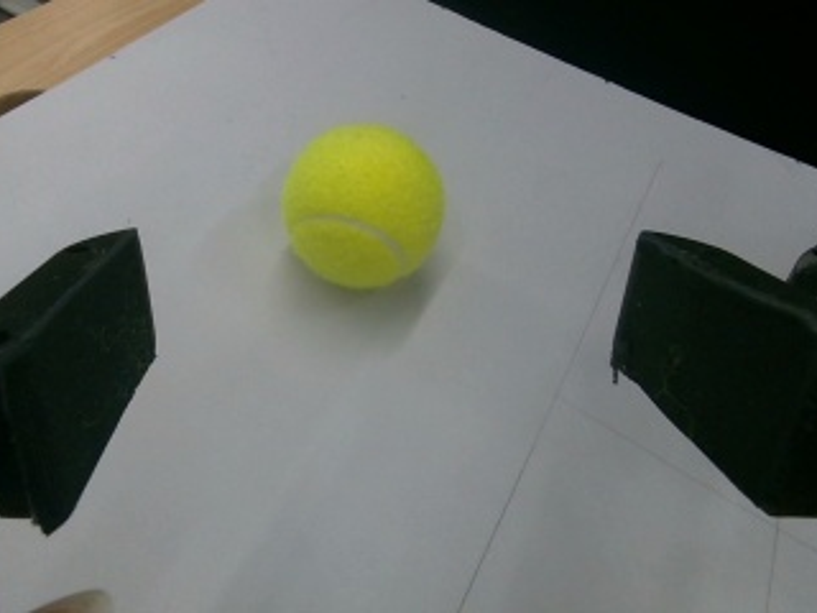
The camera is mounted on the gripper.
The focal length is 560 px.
The width across the ball works out to 6.3 cm.
From the look of it, the ball is 20.1 cm from the camera.
